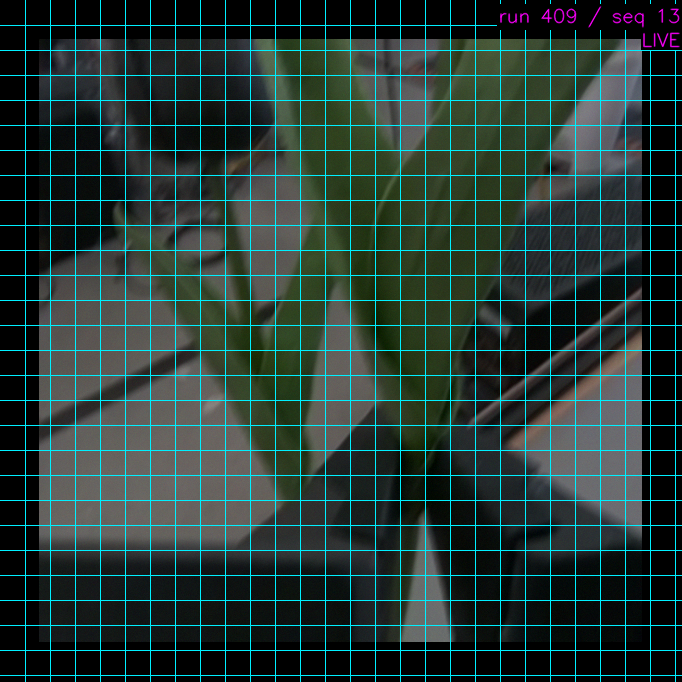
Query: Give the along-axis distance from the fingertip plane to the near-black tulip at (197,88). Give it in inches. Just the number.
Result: 1.7
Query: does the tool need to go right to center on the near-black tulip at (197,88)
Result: No.
